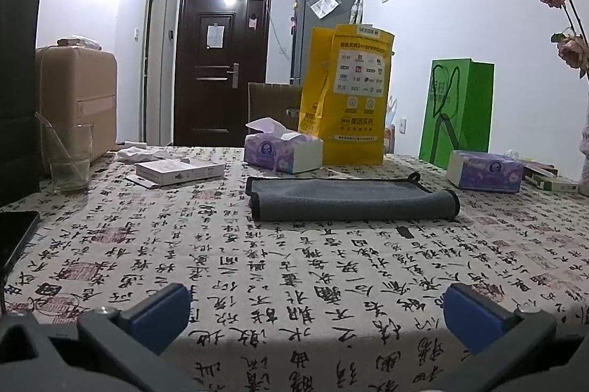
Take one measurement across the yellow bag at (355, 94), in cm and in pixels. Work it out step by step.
Real size ≈ 18.9 cm
Endpoints: (303, 90), (387, 98)
Size in pixels = √((387 − 303)² + (98 − 90)²) = 84 px
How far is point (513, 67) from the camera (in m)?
1.24
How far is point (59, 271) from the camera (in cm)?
30.5
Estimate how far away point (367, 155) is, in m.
0.88
